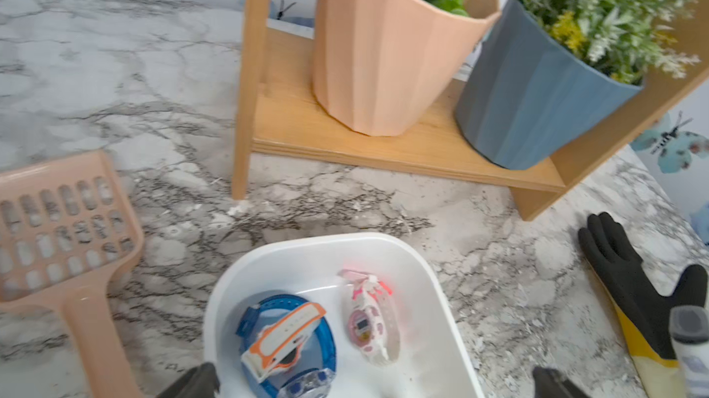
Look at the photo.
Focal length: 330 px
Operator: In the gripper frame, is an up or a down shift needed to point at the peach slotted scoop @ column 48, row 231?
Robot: down
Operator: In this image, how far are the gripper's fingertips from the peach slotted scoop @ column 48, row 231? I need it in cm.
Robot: around 27.4 centimeters
